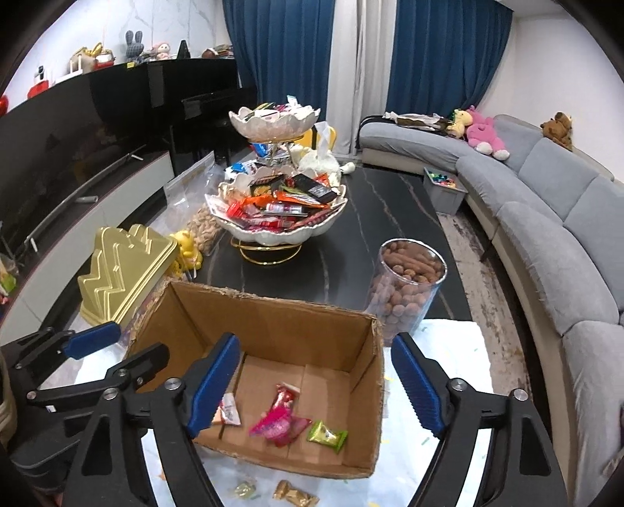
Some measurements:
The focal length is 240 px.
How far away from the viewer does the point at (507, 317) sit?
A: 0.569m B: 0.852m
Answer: B
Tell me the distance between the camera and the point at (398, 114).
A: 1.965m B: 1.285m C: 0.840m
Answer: A
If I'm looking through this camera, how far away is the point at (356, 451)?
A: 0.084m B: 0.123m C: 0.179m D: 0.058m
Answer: C
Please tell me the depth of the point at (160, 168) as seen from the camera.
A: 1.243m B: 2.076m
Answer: A
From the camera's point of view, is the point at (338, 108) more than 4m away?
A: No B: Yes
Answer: A
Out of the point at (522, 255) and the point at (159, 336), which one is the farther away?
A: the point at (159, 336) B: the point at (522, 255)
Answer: B
